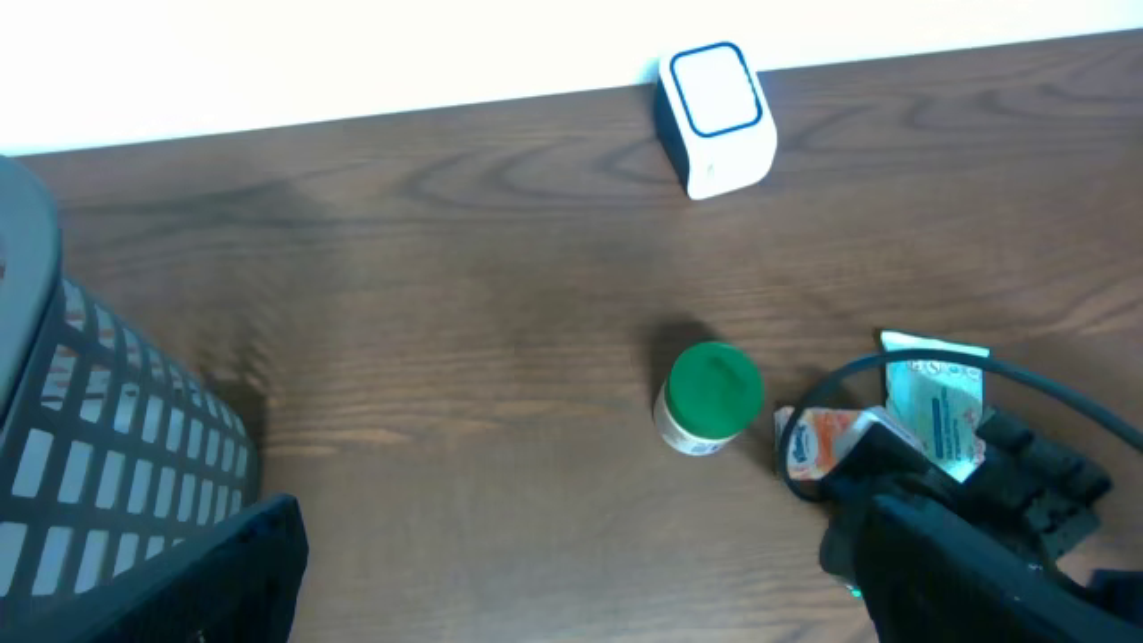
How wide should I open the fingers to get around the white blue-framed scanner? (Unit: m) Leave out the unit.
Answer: 0.101
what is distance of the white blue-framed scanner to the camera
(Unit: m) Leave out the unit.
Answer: 0.525
